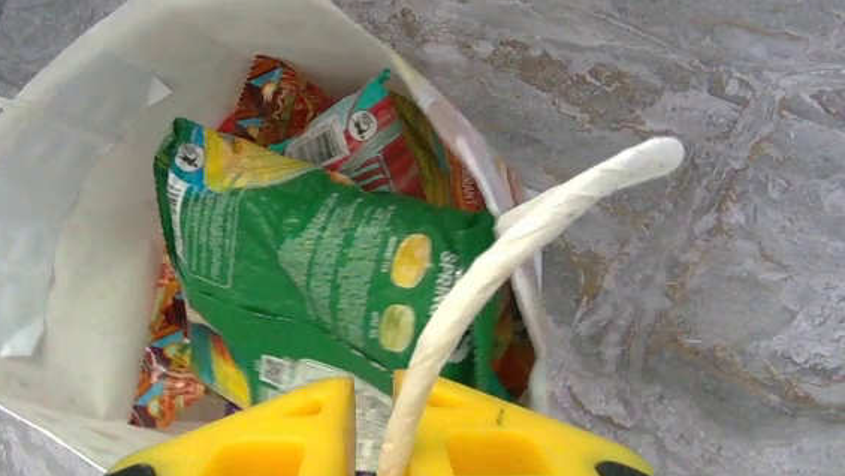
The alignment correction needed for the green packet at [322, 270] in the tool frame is 1.6 centimeters left and 3.9 centimeters down.
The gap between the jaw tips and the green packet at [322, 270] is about 10.5 centimeters.
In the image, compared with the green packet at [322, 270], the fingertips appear lower.
